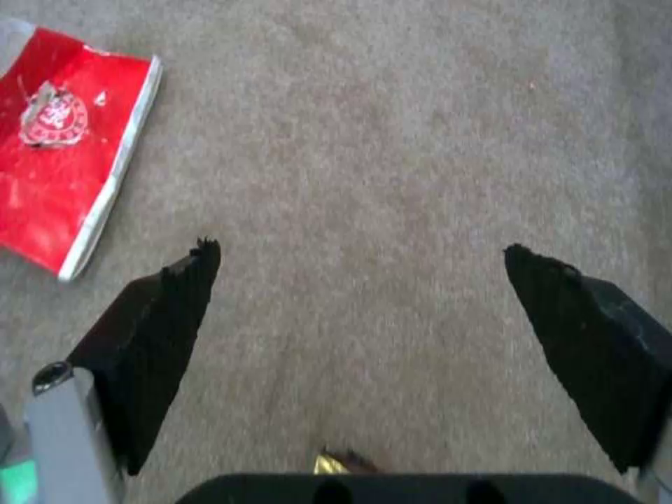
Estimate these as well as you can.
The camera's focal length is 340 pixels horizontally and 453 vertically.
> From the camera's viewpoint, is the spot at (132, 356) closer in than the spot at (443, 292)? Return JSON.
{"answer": true}
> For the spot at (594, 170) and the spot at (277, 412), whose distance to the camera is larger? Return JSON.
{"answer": "spot at (594, 170)"}
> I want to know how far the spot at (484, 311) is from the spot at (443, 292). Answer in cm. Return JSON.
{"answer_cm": 3.3}
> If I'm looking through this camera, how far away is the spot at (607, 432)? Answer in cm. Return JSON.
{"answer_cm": 8.0}
